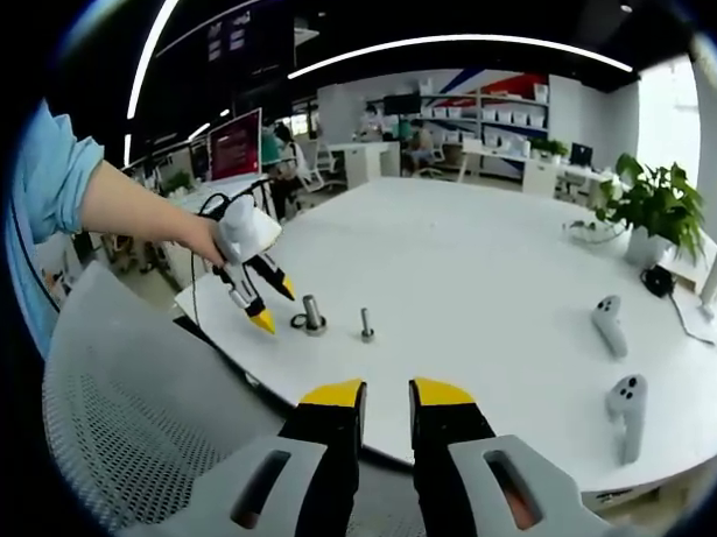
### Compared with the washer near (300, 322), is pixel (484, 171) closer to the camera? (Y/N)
N.

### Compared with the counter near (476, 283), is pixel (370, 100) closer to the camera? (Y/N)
N.

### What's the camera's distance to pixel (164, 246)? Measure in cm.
Roughly 150.1 centimetres from the viewpoint.

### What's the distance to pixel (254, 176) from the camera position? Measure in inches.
29.7 inches from the camera.

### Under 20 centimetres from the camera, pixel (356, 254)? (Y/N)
N.

